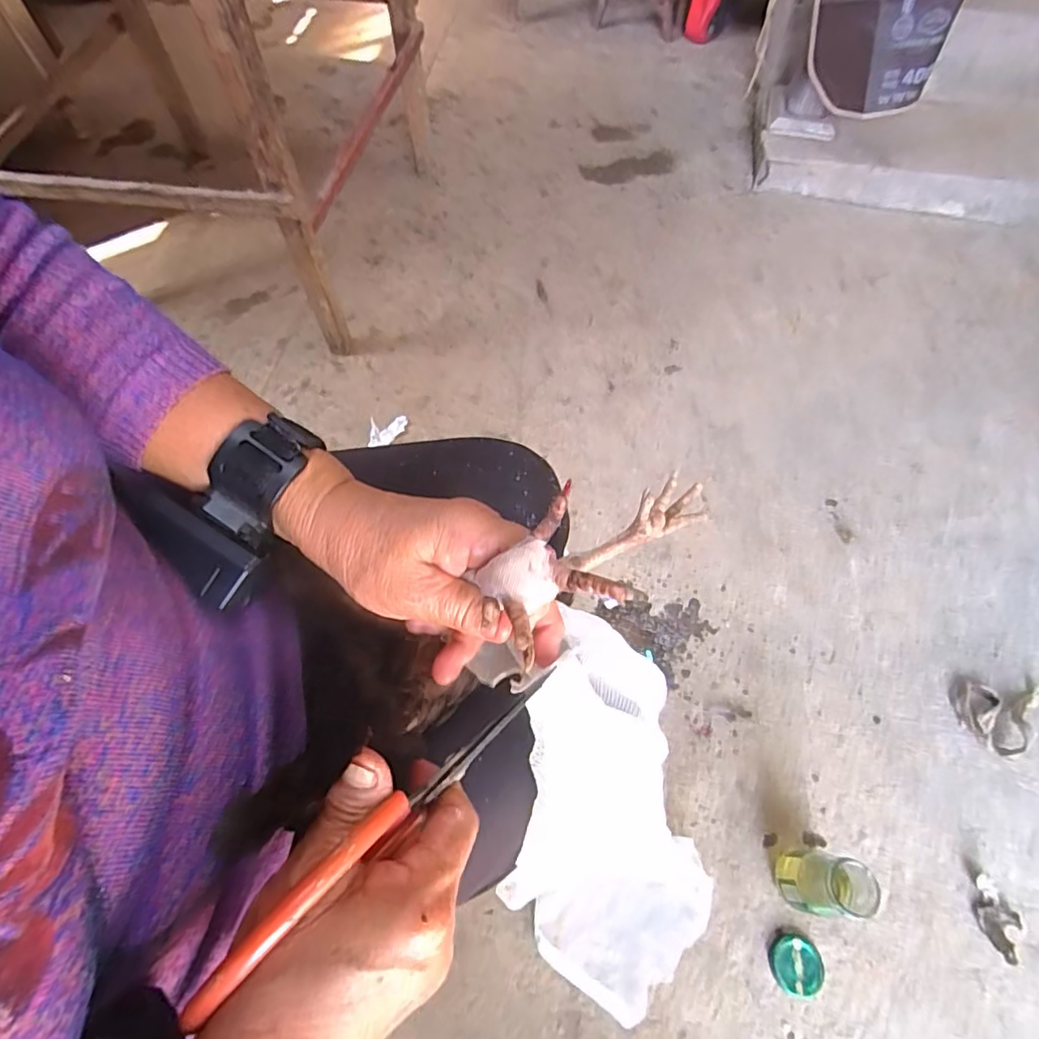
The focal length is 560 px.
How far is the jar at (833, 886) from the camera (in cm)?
59.1
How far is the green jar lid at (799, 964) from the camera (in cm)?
60.1
